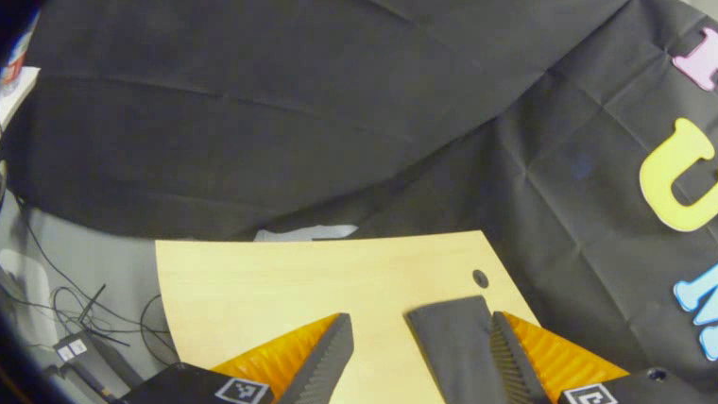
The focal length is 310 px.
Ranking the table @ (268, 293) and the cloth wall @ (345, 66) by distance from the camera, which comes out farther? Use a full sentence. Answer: When the table @ (268, 293) and the cloth wall @ (345, 66) are compared by camera distance, the farther is the cloth wall.
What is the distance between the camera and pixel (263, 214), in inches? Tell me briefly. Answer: Pixel (263, 214) sits 44.8 in from the camera.
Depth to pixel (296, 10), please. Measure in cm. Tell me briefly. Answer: Pixel (296, 10) lies at roughly 51.9 cm from the camera.
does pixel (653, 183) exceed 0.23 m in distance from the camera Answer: Yes.
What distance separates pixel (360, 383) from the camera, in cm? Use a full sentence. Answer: Relative to the camera, pixel (360, 383) sits at a depth of 37.3 cm.
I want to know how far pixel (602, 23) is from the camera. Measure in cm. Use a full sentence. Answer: Relative to the camera, pixel (602, 23) sits at a depth of 66.5 cm.
